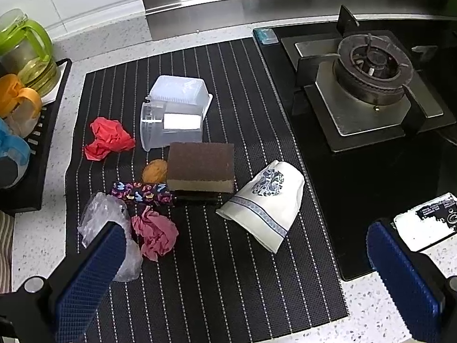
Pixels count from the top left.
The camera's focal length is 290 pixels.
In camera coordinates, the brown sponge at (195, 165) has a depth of 0.297m.
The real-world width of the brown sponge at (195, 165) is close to 0.068m.
